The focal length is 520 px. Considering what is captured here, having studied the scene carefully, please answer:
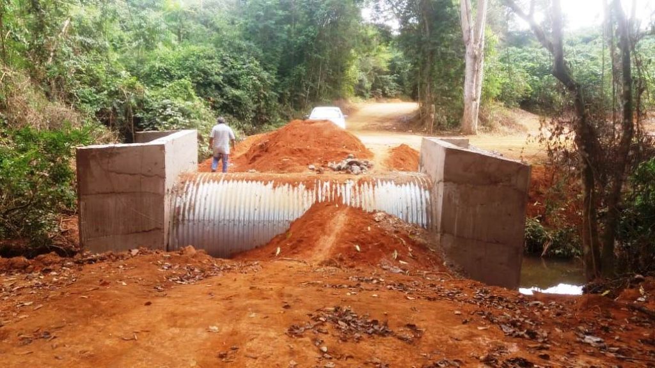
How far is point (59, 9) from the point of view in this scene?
634 inches

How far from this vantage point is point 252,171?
41.3 feet

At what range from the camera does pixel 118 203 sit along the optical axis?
850 cm

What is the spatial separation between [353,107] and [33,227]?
35.2 m

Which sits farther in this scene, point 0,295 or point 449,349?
point 0,295

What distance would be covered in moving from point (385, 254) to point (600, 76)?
14.7 feet

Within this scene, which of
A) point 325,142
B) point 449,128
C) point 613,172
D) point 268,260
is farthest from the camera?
point 449,128

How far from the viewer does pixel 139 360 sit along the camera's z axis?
13.5 feet

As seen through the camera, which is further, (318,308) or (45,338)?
(318,308)

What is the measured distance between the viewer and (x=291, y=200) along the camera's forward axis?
31.4 ft

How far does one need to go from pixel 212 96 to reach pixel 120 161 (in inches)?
734

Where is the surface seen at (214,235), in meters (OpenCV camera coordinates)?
(-2.03, 0.92, 9.32)

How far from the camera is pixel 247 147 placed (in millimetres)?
20547

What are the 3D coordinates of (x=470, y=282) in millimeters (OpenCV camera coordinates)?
(2056, 1421, 7469)

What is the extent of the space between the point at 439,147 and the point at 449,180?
0.85 m

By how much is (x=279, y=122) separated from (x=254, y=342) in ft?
91.1

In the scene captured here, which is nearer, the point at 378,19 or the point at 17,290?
the point at 17,290

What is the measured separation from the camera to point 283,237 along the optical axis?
916cm

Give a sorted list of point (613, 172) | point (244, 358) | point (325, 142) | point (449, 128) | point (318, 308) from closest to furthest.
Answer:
point (244, 358) → point (318, 308) → point (613, 172) → point (325, 142) → point (449, 128)

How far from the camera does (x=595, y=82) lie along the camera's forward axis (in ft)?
26.8

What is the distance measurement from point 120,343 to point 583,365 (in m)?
3.86

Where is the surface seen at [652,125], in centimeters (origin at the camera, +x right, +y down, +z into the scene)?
(527, -95, 841)

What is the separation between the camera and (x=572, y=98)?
6766 millimetres
